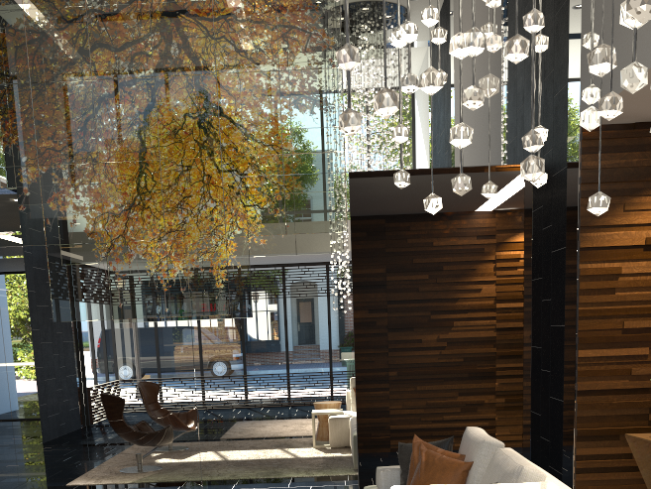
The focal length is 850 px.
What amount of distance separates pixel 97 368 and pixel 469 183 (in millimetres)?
6177

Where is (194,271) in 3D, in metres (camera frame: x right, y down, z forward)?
(-0.98, 0.20, 6.63)

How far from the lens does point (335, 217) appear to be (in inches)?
262

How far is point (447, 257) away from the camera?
10.5 meters

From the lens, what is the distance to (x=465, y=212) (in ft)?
34.5

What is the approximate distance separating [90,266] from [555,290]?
139 inches

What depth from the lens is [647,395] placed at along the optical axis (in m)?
6.07

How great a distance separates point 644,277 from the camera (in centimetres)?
615

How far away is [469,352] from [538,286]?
320 centimetres

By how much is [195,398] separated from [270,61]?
2.75 m

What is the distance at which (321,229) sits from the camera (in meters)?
6.65

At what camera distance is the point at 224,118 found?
6.72 m

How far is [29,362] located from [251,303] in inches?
414

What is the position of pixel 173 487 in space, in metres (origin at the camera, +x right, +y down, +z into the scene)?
(-1.36, 2.10, 7.38)

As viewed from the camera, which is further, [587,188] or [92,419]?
[92,419]

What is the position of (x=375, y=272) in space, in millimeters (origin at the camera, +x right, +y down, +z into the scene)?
(587, 328, 10470)

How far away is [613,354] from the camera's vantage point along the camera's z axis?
6.08 meters

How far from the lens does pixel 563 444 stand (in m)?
6.33

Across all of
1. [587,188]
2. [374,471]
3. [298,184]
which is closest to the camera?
[587,188]

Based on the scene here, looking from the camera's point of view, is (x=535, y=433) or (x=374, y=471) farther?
(x=374, y=471)

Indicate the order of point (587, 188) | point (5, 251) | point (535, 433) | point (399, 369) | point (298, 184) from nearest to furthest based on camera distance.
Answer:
point (587, 188)
point (298, 184)
point (535, 433)
point (399, 369)
point (5, 251)

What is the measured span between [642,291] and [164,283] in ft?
11.3

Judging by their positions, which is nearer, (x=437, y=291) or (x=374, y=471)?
(x=374, y=471)
